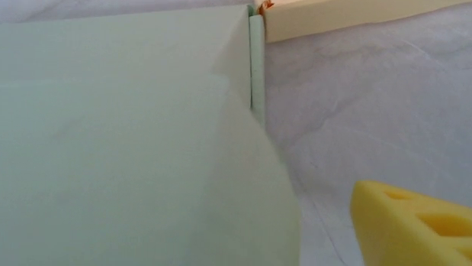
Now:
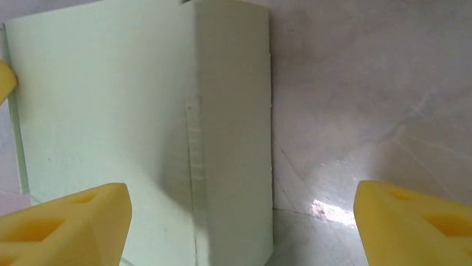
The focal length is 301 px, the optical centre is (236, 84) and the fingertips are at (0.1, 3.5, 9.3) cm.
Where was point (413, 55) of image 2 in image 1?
[328, 82]
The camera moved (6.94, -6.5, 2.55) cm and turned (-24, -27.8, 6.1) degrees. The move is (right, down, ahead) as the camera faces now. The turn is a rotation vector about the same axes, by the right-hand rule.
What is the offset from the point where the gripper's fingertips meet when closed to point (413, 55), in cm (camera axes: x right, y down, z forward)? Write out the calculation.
In image 1: (328, 82)
Lens distortion: small
Corrected for the turn = (328, 82) rotated by (24, 27.8, -6.1) degrees = (557, -110)
Shift in y = -110 - 55 = -165 px
Pixels from centre = -110 - 84 = -194 px
Depth = (focal length * move down - pixels from centre * move ahead) / shift = (301 * (-6.5) - (-194) * 2.55) / (-165) = (-1956.5 - (-494.7)) / (-165) = -1461.8 / (-165) = 8.9 cm
Right of the camera = (x - centre x) * depth / focal length = (413 - 236) * 8.9 / 301 = 5.2 cm
Down from the camera = (y - centre y) * depth / focal length = (55 - 84) * 8.9 / 301 = -0.9 cm
Offset = (right, down, depth) - fingertips = (5.2, -0.9, 8.9) - (0.1, 3.5, 9.3) = (5.1, -4.4, -0.4) cm
Is that point where the fingertips would close? no
